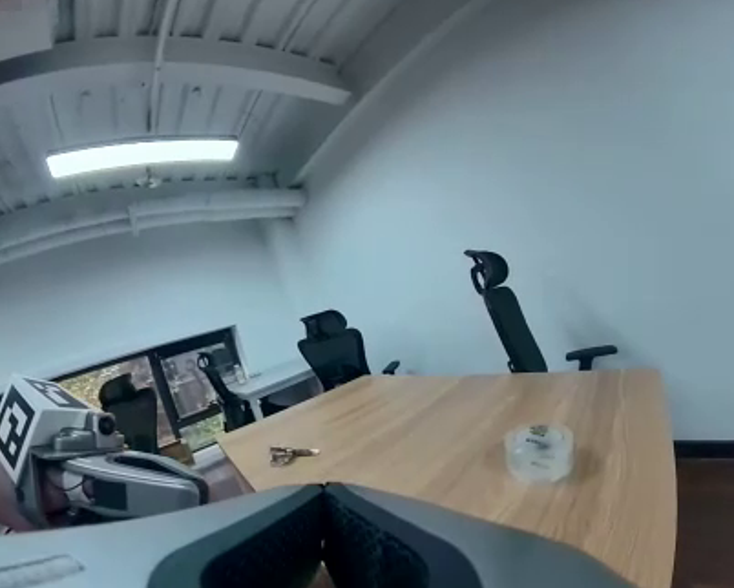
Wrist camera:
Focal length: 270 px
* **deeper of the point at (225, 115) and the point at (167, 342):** point at (167, 342)
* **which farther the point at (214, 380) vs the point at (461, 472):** point at (214, 380)
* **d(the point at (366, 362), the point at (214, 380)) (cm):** 120
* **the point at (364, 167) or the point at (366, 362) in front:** point at (366, 362)
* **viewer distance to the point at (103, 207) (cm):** 151
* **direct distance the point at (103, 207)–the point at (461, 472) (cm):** 257
